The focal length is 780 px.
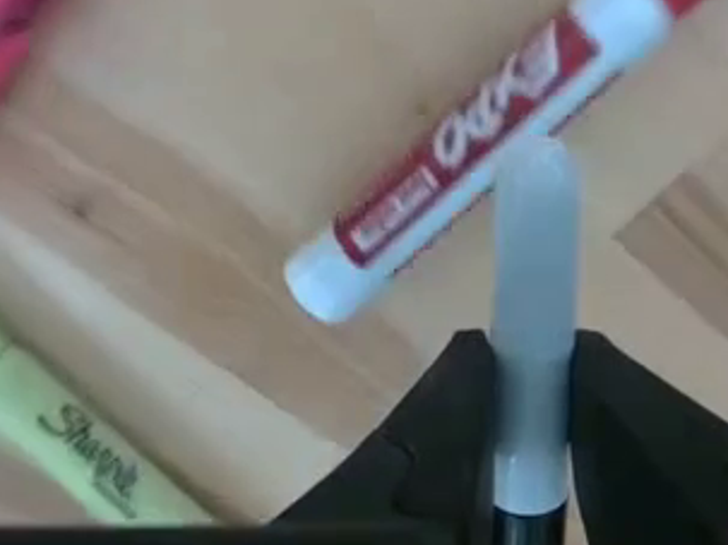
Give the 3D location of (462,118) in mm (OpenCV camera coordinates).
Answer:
(19, -30, 147)

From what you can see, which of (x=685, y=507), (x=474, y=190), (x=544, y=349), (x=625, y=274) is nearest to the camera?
(x=685, y=507)

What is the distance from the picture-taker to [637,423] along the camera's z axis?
7.4 centimetres

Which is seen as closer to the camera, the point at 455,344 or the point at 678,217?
the point at 455,344

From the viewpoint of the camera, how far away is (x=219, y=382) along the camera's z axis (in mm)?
202

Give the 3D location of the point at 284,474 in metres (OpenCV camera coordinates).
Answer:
(-0.020, 0.053, 0.214)

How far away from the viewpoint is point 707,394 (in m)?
0.188

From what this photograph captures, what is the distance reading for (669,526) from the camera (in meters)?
0.064

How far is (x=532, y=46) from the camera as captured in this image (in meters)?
0.141

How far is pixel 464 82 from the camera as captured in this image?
15.8 cm

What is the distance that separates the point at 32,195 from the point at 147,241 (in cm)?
2.7

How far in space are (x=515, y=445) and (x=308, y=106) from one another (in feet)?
0.302

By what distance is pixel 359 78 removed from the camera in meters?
0.160

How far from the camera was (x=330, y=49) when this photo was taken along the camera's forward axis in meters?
0.158

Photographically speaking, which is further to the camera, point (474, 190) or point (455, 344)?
point (474, 190)

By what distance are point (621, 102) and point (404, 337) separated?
0.246 feet

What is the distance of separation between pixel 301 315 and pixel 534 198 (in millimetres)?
107
